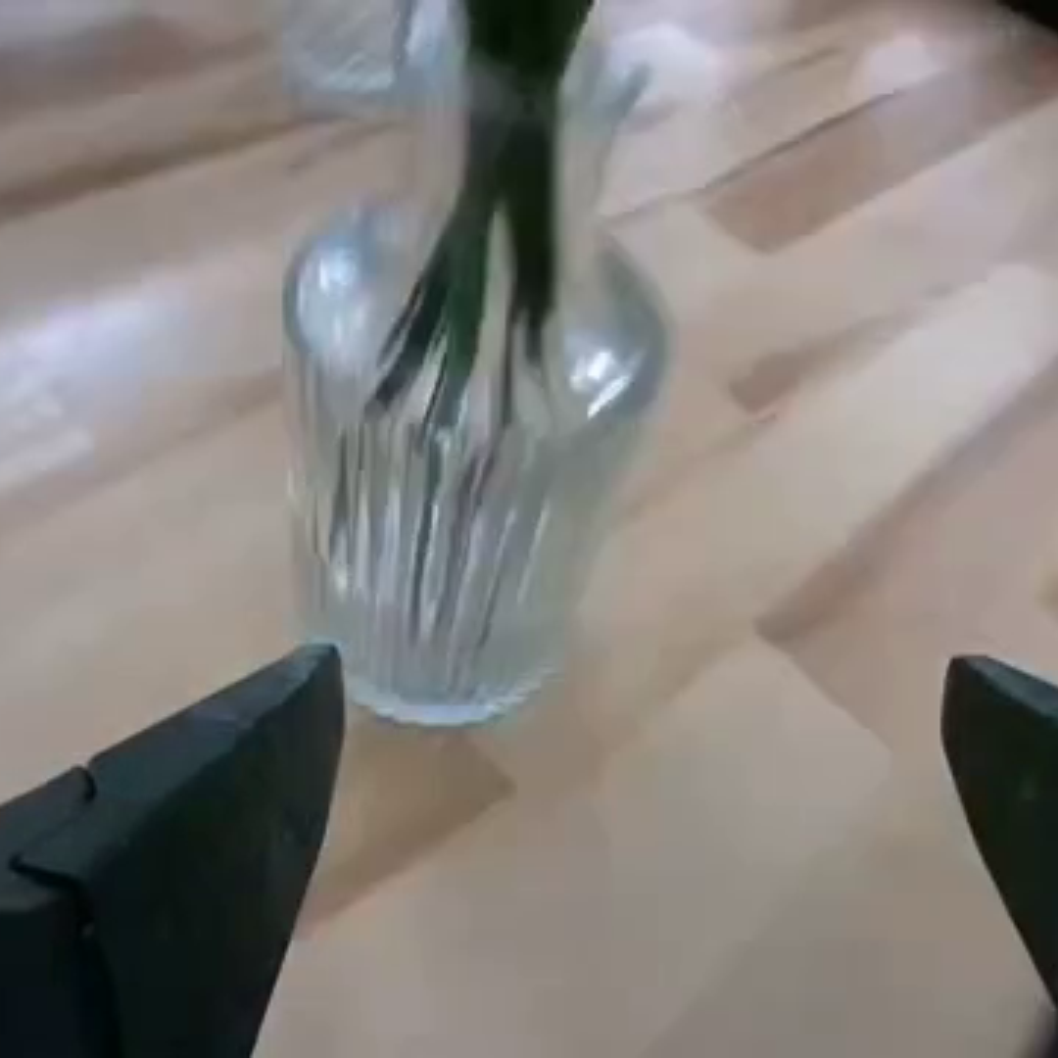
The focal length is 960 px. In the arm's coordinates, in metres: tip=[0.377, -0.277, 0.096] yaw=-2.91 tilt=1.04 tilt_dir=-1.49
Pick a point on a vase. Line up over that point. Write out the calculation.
Vase: pixel (456, 480)
Spot straight below the gripper: (506, 929)
Gap right in the image ≈ -0.023 m
Gap up in the image ≈ 0.045 m
Image right, in the arm's axes = (cos(yaw), sin(yaw)) = (cos(-2.91), sin(-2.91)) = (-0.973, -0.230)
Image up, in the arm's axes = (-sin(yaw), cos(yaw)) = (0.230, -0.973)
Move = gap right × image right + gap up × image up = -0.023 × (-0.973, -0.230) + 0.045 × (0.230, -0.973) = (0.033, -0.038) m
Goal = tip + move = (0.377, -0.277) + (0.033, -0.038) = (0.410, -0.315) m
Distance to move = √(0.033² + (-0.038)²) = 0.050 m
Lined up already (within 0.02 m)? 0.050 ≥ 0.02, so no
